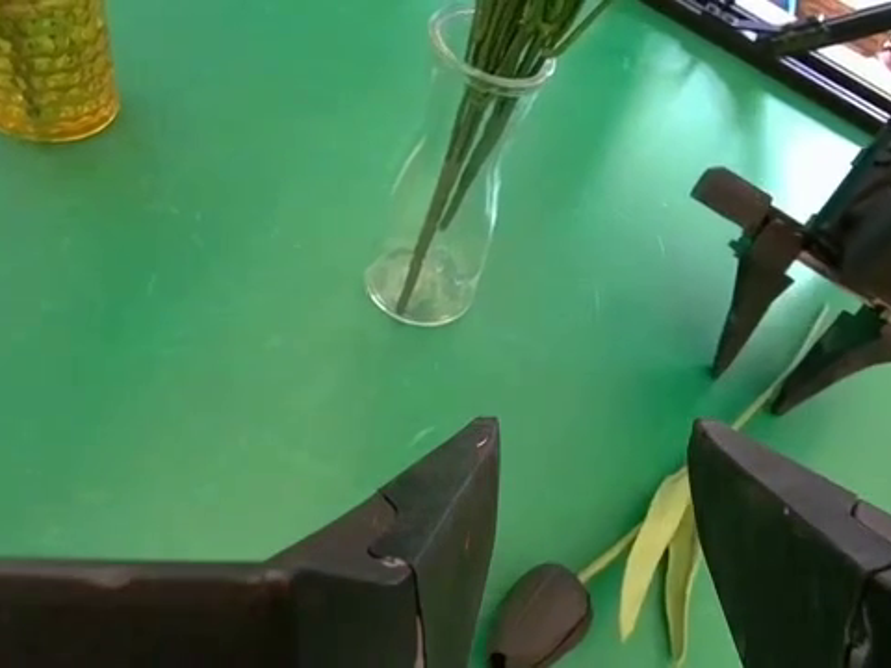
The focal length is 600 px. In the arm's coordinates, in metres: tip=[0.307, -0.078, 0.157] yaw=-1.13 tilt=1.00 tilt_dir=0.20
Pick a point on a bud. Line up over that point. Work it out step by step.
Bud: at (541, 613)
Spot straight below the gripper: (400, 617)
Error right in the image ≈ 0.051 m
Error up in the image ≈ 0.000 m
Image right, in the arm's axes = (cos(yaw), sin(yaw)) = (cos(-1.13), sin(-1.13)) = (0.427, -0.904)
Image up, in the arm's axes = (-sin(yaw), cos(yaw)) = (0.904, 0.427)
Move = error right * image right + error up * image up = 0.051 * (0.427, -0.904) + 0.000 * (0.904, 0.427) = (0.022, -0.046) m
Target = tip + move = (0.307, -0.078) + (0.022, -0.046) = (0.329, -0.124) m
Distance to move = sqrt(0.022^2 + (-0.046)^2) = 0.051 m
Lined up already (within 0.02 m)? 0.051 >= 0.02, so no
